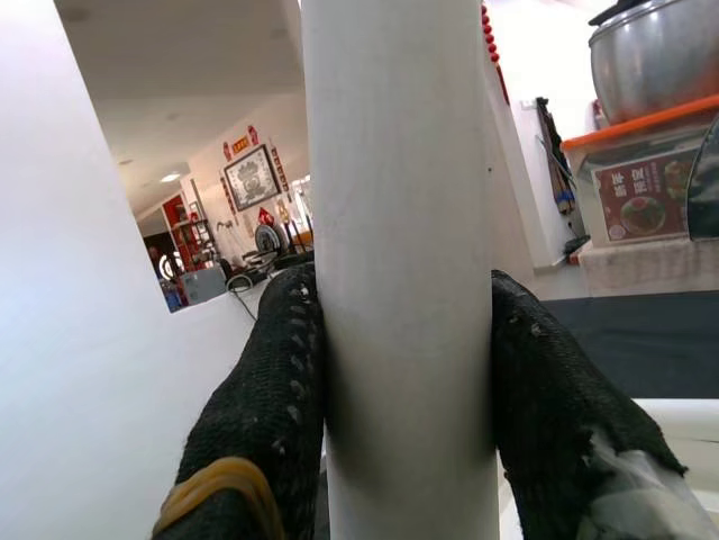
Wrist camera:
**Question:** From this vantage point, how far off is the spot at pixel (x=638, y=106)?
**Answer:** It's about 95 cm away.

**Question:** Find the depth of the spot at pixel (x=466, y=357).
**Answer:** Depth: 7 cm.

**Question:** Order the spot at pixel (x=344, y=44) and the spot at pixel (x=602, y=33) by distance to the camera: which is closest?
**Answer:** The spot at pixel (x=344, y=44), by the look of it.

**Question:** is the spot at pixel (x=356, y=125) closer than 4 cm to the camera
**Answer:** No.

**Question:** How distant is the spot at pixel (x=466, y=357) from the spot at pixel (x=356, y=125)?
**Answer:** Straight line: 4 cm.

